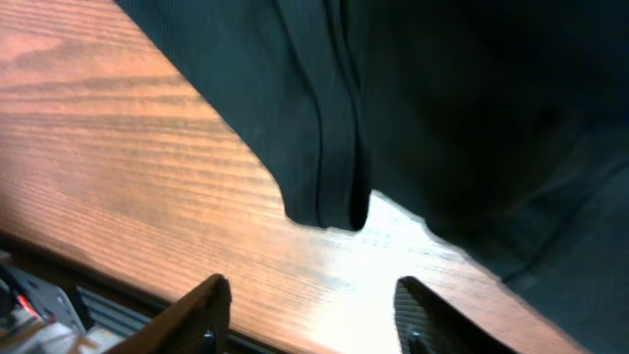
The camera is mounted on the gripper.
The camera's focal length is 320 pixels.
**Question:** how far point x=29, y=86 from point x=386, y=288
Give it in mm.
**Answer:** 251

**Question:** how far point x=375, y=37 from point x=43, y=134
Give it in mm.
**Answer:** 237

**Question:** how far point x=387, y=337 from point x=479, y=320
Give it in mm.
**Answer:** 55

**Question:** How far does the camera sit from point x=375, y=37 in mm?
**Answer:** 113

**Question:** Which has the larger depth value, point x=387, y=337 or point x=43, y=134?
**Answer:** point x=43, y=134

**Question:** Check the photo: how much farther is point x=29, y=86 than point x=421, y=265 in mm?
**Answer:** 44

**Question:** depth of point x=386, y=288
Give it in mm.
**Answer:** 172

